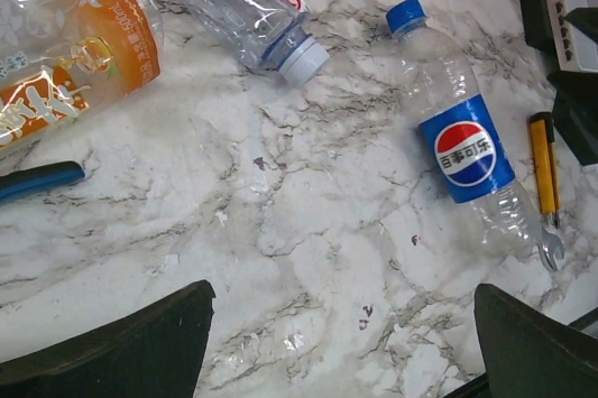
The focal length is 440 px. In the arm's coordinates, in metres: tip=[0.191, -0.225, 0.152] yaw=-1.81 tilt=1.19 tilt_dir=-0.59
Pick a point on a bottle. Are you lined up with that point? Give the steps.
Bottle: at (250, 19)
Where the gripper would land if lowered straight down: (193, 303)
Gap right in the image ~ 0.018 m
Gap up in the image ~ 0.187 m
Image right, in the arm's axes = (cos(yaw), sin(yaw)) = (cos(-1.81), sin(-1.81)) = (-0.237, -0.972)
Image up, in the arm's axes = (-sin(yaw), cos(yaw)) = (0.972, -0.237)
Move = gap right * image right + gap up * image up = 0.018 * (-0.237, -0.972) + 0.187 * (0.972, -0.237) = (0.177, -0.062) m
Target = tip + move = (0.191, -0.225) + (0.177, -0.062) = (0.368, -0.287) m
Length of the move = sqrt(0.177**2 + (-0.062)**2) = 0.188 m
Lined up (within 0.02 m)? 0.188 >= 0.02, so no
